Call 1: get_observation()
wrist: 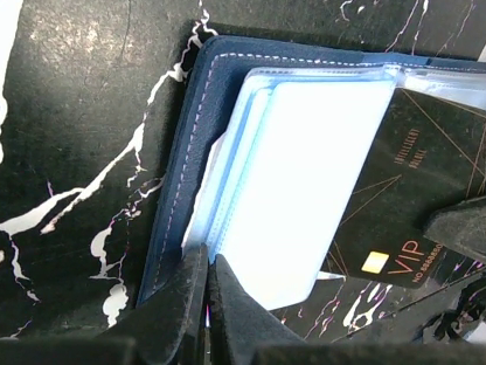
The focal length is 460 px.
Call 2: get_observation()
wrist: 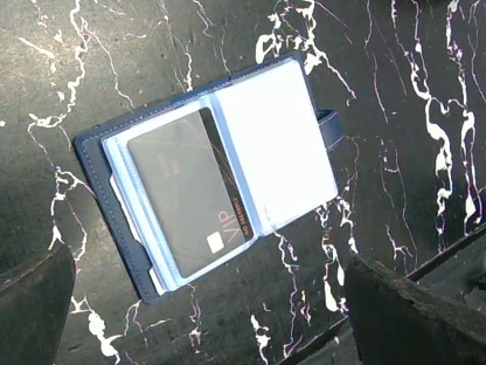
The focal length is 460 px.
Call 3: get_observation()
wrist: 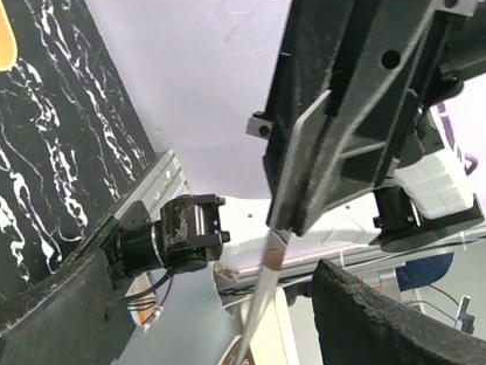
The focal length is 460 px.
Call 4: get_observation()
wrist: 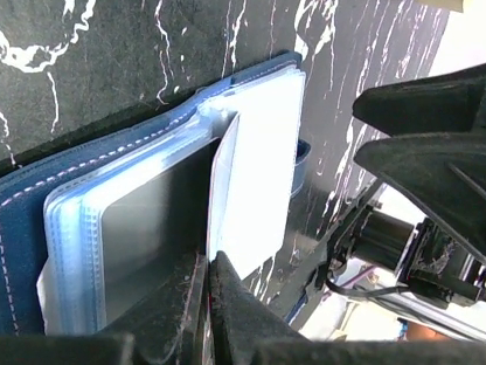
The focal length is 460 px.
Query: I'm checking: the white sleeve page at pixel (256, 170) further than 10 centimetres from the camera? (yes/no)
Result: yes
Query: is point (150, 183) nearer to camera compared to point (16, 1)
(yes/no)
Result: no
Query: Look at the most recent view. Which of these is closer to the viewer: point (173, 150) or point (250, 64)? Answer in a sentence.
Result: Between point (173, 150) and point (250, 64), the lens is nearest to point (173, 150).
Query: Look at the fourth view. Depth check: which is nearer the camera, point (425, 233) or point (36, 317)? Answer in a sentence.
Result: From the camera's viewpoint, the closer of point (425, 233) and point (36, 317) is point (36, 317).
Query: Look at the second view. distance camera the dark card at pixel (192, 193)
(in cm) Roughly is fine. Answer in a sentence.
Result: The camera is separated from the dark card at pixel (192, 193) by 26 centimetres.
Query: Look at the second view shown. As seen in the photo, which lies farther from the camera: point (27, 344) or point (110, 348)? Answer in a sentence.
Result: Seen from the camera, of point (27, 344) and point (110, 348) the further one is point (110, 348).
